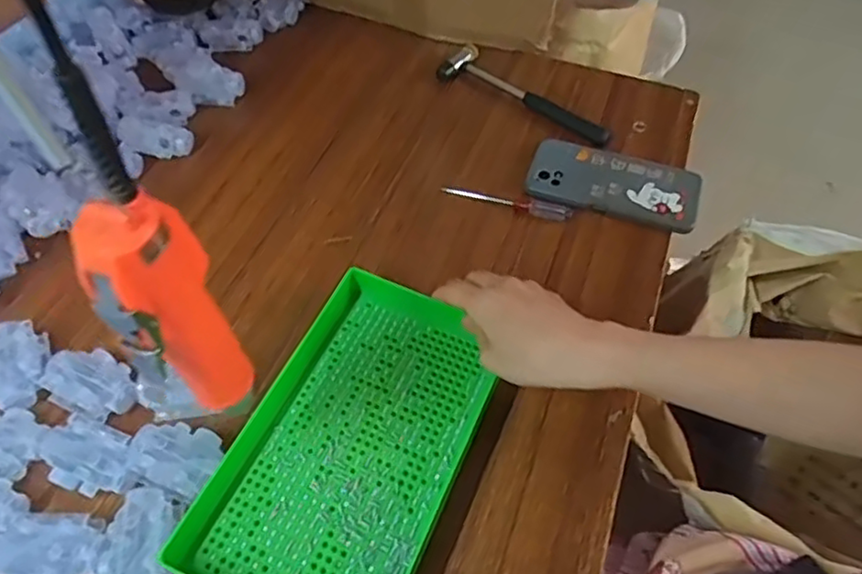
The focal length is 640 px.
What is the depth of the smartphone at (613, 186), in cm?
63.1
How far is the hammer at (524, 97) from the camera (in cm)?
71.3
